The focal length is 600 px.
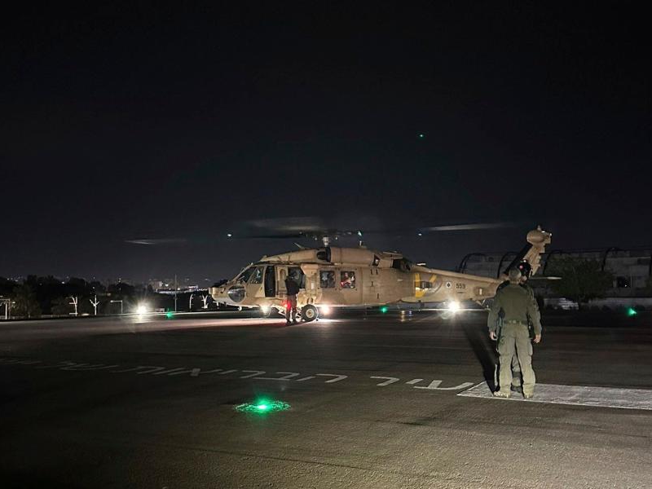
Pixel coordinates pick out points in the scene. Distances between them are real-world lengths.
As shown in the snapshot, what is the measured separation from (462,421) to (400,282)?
80.1 feet

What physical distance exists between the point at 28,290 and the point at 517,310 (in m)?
52.2

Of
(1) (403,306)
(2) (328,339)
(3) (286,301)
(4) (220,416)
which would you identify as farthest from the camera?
(1) (403,306)

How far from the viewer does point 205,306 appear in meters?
56.5

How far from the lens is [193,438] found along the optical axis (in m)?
7.26

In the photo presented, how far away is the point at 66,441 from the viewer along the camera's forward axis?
7.28 metres

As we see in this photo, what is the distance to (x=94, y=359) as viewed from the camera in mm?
15305

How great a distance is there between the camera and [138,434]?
7531mm

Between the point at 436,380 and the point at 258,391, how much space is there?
3.32 metres

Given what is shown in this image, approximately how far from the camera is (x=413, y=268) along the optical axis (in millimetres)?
32611

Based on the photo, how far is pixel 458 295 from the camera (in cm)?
3350

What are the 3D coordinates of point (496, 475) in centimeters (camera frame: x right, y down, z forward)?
(160, 217, 557)

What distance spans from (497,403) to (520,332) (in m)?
1.21

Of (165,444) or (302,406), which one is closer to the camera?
(165,444)

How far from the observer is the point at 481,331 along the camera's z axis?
74.8 ft

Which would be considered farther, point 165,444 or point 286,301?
point 286,301

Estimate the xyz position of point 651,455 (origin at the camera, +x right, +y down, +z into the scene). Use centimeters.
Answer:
(335, 218, 604)

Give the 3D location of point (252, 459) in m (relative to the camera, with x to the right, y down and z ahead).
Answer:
(-0.77, 2.26, 6.34)

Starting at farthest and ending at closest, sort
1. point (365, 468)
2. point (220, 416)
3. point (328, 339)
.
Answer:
point (328, 339) → point (220, 416) → point (365, 468)

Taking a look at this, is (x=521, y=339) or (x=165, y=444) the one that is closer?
(x=165, y=444)

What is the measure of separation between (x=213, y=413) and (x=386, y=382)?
143 inches

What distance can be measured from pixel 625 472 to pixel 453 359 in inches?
345

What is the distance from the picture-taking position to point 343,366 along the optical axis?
13.4 meters
